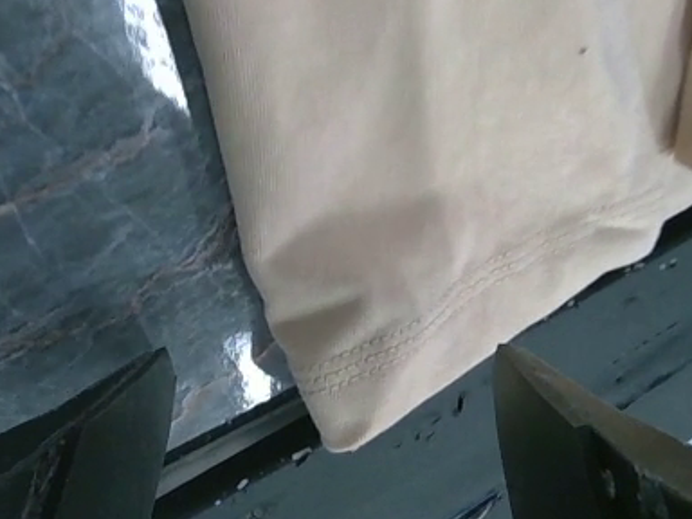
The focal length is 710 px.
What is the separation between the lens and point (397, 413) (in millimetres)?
171

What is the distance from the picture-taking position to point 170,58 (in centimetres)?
13.1

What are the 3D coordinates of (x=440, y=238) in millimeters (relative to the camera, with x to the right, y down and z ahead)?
(23, -5, 170)

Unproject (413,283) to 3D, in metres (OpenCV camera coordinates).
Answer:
(0.016, 0.006, 0.170)

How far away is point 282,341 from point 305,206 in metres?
0.032

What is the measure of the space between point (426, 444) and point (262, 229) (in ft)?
0.333

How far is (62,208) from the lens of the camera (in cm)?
13.1

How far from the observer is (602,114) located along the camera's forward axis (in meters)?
0.182

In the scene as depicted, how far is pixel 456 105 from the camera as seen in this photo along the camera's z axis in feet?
0.531

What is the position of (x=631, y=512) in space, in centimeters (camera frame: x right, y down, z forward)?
(3.2, 2.9, 7.9)

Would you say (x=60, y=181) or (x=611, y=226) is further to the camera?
(x=611, y=226)

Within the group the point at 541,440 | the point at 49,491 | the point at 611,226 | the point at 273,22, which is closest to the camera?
the point at 49,491

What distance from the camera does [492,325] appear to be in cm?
18.3

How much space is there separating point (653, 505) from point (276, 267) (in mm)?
97

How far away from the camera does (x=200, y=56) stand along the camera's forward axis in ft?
0.439

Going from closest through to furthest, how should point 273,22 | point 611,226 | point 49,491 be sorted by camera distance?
point 49,491, point 273,22, point 611,226

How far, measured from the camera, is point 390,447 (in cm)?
20.9

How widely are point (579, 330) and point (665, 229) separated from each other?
4.8 centimetres

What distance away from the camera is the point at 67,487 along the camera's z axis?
9.0 cm

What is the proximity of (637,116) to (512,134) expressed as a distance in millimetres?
43

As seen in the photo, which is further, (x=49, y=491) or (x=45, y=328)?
(x=45, y=328)

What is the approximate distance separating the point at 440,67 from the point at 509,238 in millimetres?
49

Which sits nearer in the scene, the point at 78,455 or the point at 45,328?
the point at 78,455
